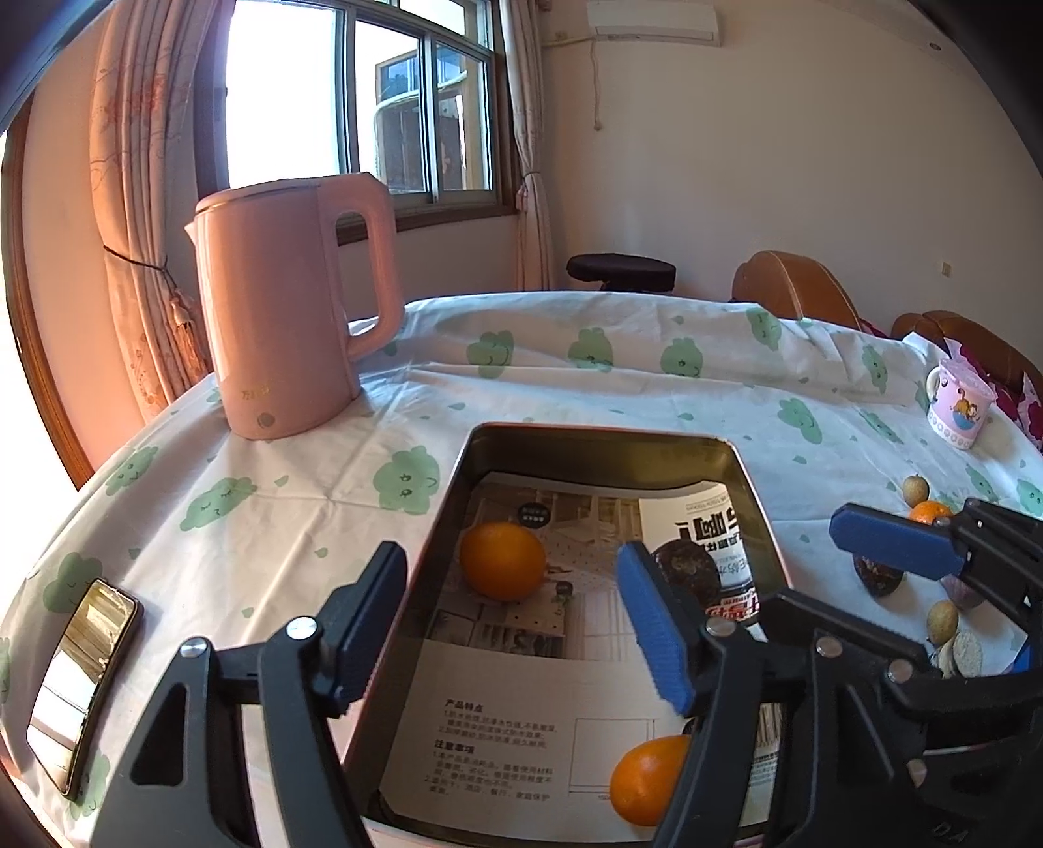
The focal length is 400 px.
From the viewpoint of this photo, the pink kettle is 27.3 cm away.
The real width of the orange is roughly 3.9 cm.
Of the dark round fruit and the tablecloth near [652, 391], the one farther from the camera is the tablecloth.
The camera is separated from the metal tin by 17.7 cm.
